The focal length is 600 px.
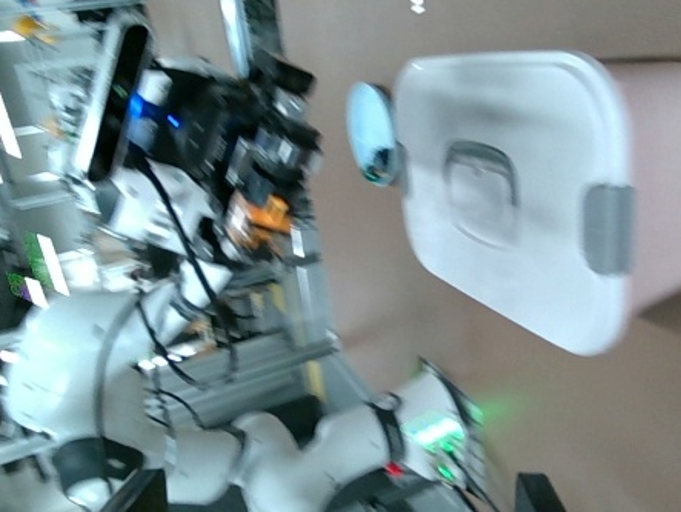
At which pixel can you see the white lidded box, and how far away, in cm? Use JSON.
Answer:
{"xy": [537, 191], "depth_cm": 45.6}

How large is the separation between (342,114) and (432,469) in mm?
728

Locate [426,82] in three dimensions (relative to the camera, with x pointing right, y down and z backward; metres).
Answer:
(0.084, -0.169, -0.578)

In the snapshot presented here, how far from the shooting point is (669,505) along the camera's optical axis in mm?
612

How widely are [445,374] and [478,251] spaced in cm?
58.1

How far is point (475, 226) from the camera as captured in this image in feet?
1.82

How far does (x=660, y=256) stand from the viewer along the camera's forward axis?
44.2 cm

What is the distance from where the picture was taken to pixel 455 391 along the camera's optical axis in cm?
106.6

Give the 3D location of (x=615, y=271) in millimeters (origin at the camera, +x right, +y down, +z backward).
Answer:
(194, 11, -406)

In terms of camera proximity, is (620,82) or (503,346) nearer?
(620,82)

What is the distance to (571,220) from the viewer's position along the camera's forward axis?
0.43 metres

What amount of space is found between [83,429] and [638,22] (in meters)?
0.73

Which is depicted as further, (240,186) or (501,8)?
(501,8)

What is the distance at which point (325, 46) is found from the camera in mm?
1246

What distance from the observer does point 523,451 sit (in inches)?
34.88

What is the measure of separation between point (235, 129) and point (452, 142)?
0.819ft

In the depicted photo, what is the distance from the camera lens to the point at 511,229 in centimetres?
50.2

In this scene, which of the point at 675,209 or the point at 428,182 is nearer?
the point at 675,209
